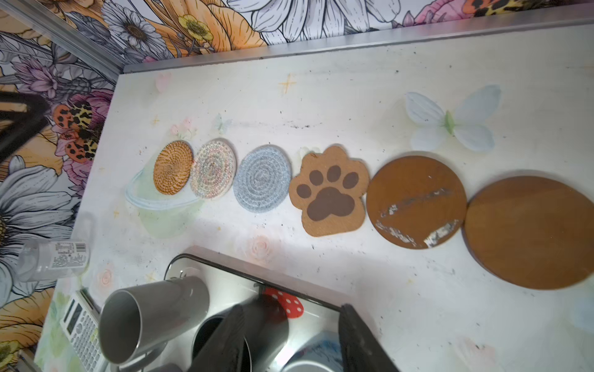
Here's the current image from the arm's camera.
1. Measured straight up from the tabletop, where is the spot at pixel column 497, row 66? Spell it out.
Zero millimetres
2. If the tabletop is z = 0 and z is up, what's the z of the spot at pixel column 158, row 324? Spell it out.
Ninety-two millimetres
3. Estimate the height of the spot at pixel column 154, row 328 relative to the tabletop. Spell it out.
Ninety-nine millimetres
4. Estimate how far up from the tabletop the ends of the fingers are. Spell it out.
Two hundred eight millimetres
